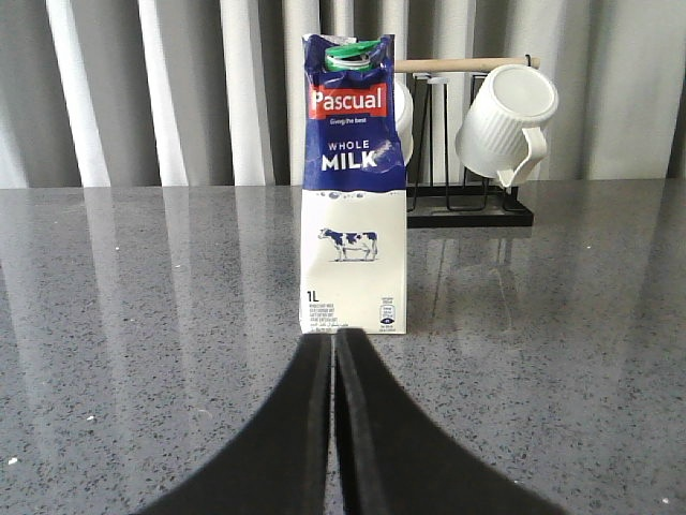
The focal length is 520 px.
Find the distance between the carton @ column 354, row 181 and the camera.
approx. 325mm
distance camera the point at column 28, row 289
approx. 455mm
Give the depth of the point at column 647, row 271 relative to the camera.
approx. 465mm
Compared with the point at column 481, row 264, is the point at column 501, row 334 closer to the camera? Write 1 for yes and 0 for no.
1
